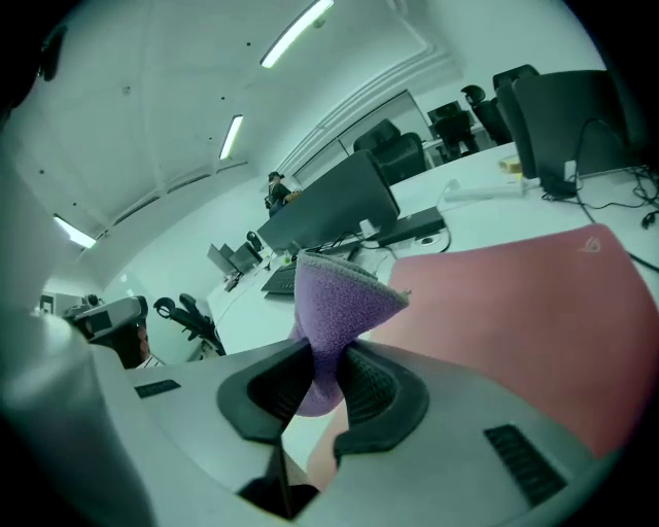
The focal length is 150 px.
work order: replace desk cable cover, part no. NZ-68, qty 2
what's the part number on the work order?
NZ-68
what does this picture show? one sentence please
a gripper is holding up a folded purple cloth over a white desk in an office, with a pinkish-red mat lying on the desk.
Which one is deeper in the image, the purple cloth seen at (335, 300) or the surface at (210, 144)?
The surface at (210, 144)
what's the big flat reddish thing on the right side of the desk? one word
mat
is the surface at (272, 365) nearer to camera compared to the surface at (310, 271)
Yes
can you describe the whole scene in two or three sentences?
it's a tilted, wide-angle view of an office with white desks, dark monitors, black chairs and strip lights on the ceiling. in the foreground a gripper with black fingers pinches a purple cloth, next to a reddish mat on the desk. a person in dark clothes and a cap is in the background.
